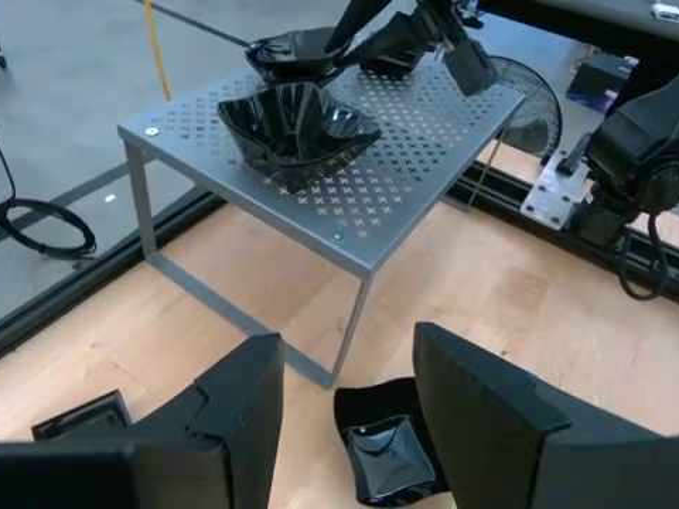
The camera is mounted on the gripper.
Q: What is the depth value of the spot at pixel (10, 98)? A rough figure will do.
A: Approx. 2092 millimeters
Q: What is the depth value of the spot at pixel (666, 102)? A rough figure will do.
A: Approx. 463 millimeters
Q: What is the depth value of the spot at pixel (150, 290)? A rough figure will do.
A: Approx. 422 millimeters
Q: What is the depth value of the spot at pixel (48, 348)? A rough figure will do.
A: Approx. 363 millimeters
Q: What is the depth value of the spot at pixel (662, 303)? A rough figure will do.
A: Approx. 522 millimeters
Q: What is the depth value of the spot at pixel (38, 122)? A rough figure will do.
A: Approx. 1997 millimeters
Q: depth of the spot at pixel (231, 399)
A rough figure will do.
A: Approx. 68 millimeters
